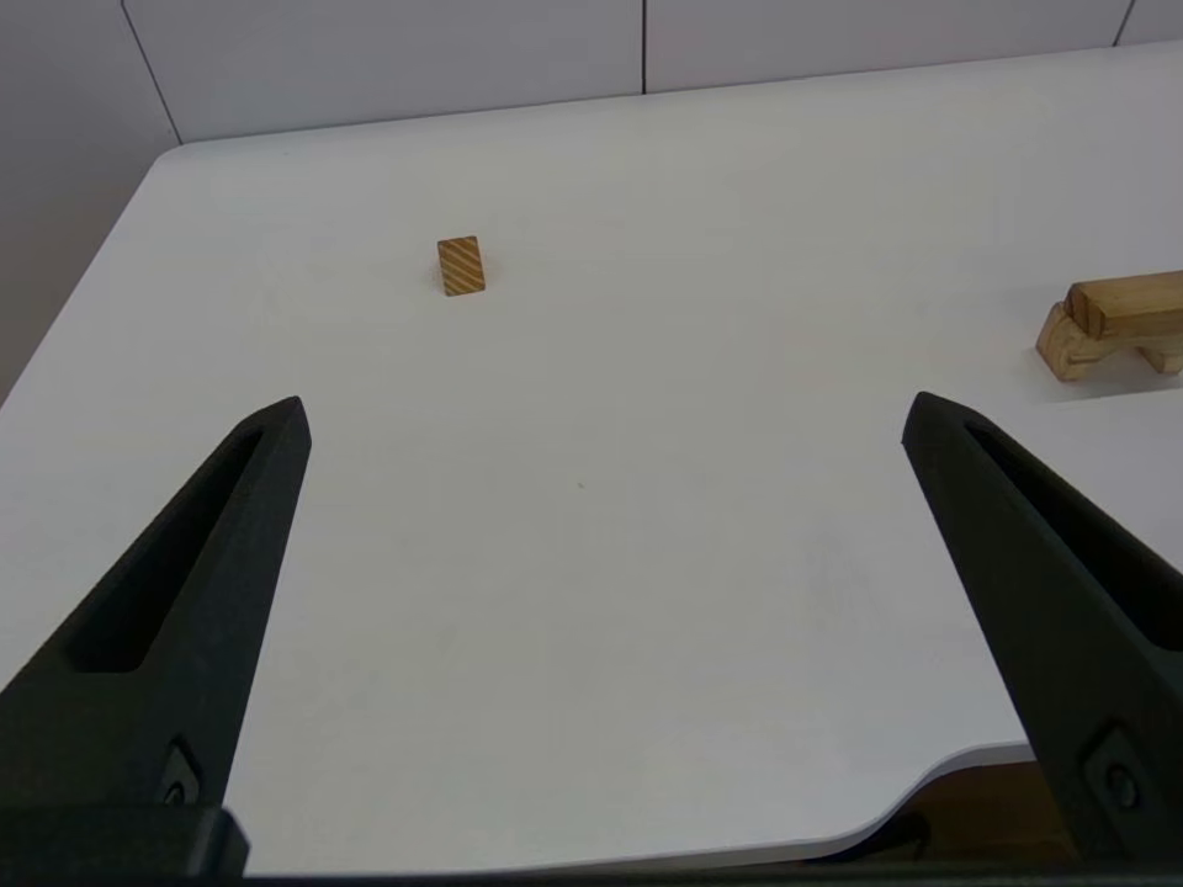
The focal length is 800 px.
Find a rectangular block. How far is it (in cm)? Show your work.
Pixel: (1170, 303)
Edge pixels: (1145, 275), (1152, 336)
Size in pixels = sqrt((1152 - 1145)^2 + (336 - 275)^2) = 61 px
Real size: about 3.0 cm
Distance = focal length * real size / size in pixels = 800 * 3.0 / 61 = 39.3 cm
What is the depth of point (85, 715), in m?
0.069
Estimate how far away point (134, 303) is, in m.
0.507
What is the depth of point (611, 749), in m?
0.287
